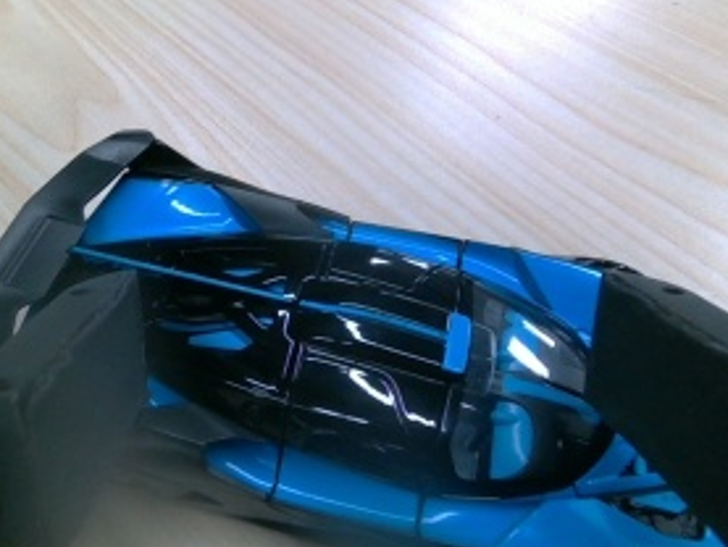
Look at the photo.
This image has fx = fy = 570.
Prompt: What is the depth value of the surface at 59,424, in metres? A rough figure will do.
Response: Roughly 0.06 m.

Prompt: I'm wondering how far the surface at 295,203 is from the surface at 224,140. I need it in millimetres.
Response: Roughly 68 mm.

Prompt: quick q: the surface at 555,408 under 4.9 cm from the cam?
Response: No.

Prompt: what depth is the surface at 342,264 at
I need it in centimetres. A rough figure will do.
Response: Roughly 11 cm.

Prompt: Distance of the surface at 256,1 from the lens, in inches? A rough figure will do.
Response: Roughly 8 in.

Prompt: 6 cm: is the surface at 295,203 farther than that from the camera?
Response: Yes.

